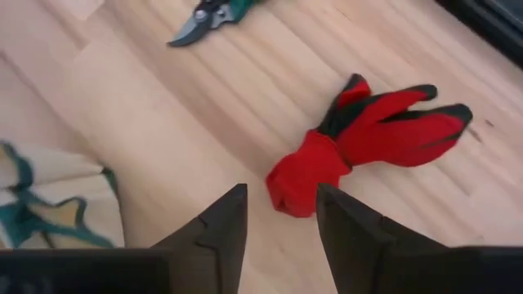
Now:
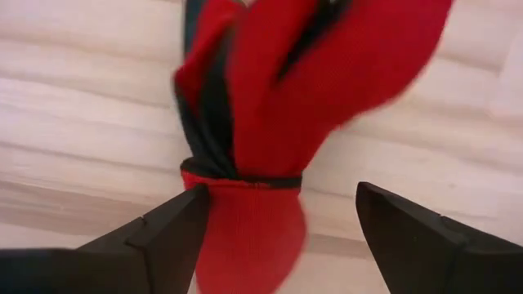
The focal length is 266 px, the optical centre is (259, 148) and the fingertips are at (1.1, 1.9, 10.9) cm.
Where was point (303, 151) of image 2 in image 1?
[362, 158]
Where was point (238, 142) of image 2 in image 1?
[343, 134]
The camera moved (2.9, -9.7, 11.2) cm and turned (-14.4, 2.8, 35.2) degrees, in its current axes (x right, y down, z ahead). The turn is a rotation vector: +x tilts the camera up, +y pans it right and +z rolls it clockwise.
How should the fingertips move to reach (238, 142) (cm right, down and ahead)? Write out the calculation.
Same point in image 1: (343, 134)
Lens distortion: small
Corrected for the turn = (343, 134) rotated by (14.4, -2.8, -35.2) degrees = (290, 24)
Parallax in y = 24 − 142 = -118 px
Pixels from centre = 24 − 148 = -124 px
Depth = (focal length × move down − pixels from centre × move ahead) ÷ parallax = (266 × (-9.7) − (-124) × 11.2) ÷ (-118) = (-2580.2 − (-1388.8)) ÷ (-118) = -1191.4 ÷ (-118) = 10.1 cm
Right of the camera = (x − centre x) × depth ÷ focal length = (238 − 259) × 10.1 ÷ 266 = -0.8 cm
Down from the camera = (y − centre y) × depth ÷ focal length = (142 − 148) × 10.1 ÷ 266 = -0.2 cm
Offset = (right, down, depth) − fingertips = (-0.8, -0.2, 10.1) − (1.1, 1.9, 10.9) = (-1.9, -2.1, -0.8) cm
If I closed now, would that point be between the fingertips? no
